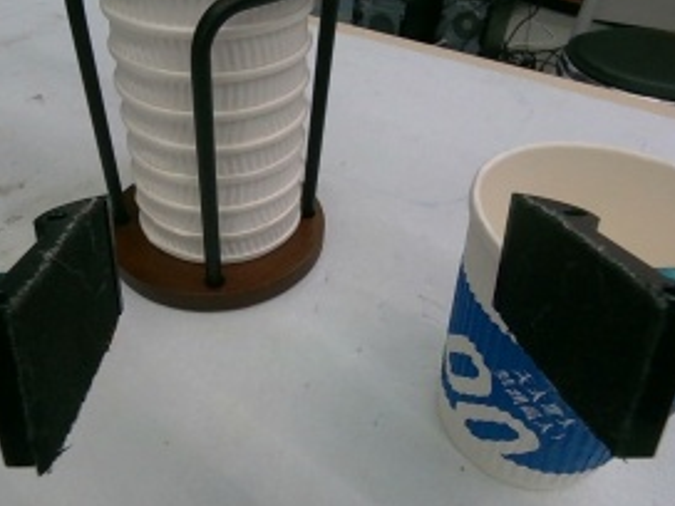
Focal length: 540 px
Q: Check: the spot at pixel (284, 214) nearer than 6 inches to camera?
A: No
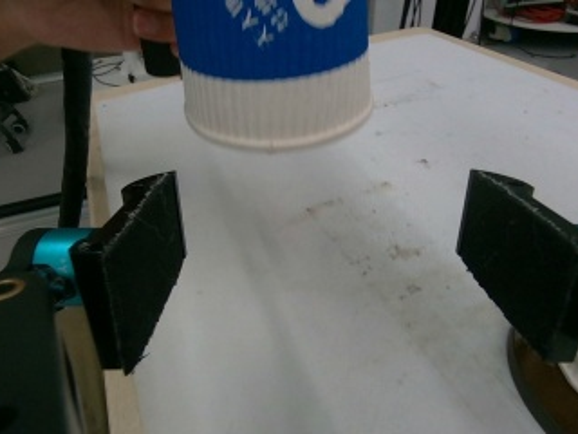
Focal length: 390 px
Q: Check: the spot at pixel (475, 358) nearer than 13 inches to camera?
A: Yes
